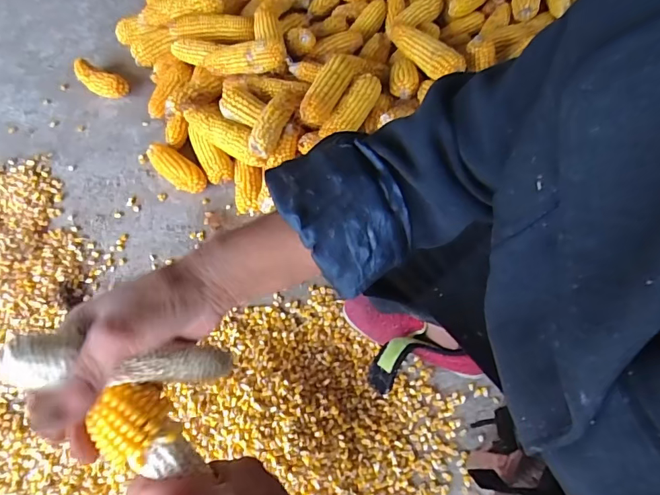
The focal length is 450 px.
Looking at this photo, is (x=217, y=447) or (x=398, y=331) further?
(x=398, y=331)

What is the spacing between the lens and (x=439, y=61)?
809 millimetres

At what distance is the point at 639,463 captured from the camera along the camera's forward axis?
0.597ft

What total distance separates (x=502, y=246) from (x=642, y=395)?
0.331 ft

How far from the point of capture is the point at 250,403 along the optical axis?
614 millimetres

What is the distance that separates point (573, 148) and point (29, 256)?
83.5 centimetres

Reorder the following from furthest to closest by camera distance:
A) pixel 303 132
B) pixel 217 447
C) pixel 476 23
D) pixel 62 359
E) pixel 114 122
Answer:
1. pixel 476 23
2. pixel 114 122
3. pixel 303 132
4. pixel 217 447
5. pixel 62 359

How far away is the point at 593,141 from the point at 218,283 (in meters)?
0.222

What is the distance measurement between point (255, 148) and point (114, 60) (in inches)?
18.84

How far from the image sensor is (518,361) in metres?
0.258

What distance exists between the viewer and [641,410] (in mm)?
167

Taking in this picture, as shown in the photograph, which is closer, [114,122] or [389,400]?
[389,400]

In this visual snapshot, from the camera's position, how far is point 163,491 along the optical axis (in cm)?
26.3

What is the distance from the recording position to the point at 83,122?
2.904ft

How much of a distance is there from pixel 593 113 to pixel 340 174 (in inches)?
6.43

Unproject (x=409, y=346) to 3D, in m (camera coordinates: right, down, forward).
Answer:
(0.110, 0.138, 0.622)

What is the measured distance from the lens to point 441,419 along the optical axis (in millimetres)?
670

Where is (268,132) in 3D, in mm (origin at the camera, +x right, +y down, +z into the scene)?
(-100, -187, 724)

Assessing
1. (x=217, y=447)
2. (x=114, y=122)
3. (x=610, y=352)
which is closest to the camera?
(x=610, y=352)

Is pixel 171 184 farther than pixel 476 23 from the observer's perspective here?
No

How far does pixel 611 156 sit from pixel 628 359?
3.24 inches

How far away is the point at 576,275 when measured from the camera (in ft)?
0.648

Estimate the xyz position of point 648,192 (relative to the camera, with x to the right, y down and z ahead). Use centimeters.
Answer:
(12.6, -2.2, 17.6)
